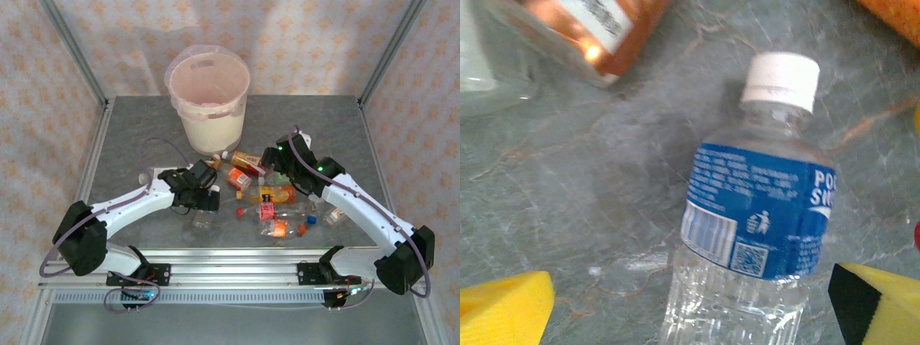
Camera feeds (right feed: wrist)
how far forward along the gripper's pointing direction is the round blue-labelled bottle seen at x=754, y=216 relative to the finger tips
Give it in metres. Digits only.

0.018

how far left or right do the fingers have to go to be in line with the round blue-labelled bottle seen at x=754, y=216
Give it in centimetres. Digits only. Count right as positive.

2.4

